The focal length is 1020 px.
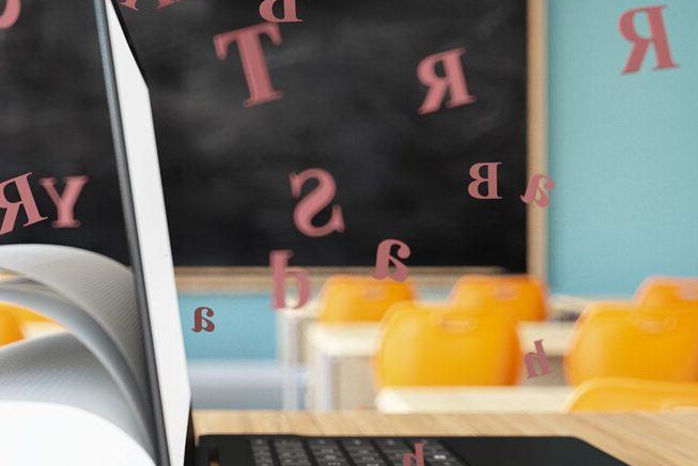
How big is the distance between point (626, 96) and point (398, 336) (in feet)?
14.2

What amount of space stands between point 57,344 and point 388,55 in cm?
602

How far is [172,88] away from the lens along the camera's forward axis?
624 cm

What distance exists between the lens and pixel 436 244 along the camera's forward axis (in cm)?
649

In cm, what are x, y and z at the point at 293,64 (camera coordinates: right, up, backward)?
(-35, 105, -639)

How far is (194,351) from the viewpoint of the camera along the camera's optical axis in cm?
625

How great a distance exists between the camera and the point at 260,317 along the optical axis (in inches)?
247

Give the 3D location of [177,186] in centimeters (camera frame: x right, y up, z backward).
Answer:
(-106, 29, -625)

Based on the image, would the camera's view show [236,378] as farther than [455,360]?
Yes

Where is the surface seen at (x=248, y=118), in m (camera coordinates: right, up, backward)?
(-0.63, 0.71, -6.32)

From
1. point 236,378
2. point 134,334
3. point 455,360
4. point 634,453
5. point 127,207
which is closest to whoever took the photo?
point 127,207

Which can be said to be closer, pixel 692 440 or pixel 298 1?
pixel 692 440

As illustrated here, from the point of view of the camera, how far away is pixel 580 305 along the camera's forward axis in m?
4.62

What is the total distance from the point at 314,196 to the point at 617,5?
7.38 feet

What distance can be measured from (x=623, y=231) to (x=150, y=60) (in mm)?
3132

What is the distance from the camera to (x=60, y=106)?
6.17 metres

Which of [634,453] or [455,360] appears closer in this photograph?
[634,453]

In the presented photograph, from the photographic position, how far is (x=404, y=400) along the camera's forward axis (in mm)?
1761

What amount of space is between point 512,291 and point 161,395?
4368 millimetres

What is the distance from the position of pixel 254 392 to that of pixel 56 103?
2.16 meters

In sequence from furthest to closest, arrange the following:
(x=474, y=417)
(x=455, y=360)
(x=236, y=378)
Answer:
(x=236, y=378), (x=455, y=360), (x=474, y=417)

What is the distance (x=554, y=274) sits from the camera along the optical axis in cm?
663

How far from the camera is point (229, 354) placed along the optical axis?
247 inches
